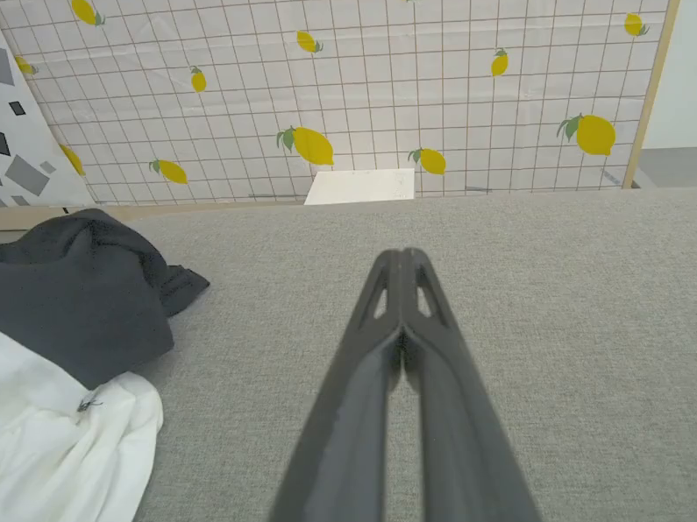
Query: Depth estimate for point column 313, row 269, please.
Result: 365 millimetres
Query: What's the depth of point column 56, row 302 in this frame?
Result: 234 millimetres
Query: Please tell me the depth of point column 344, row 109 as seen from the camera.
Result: 881 millimetres
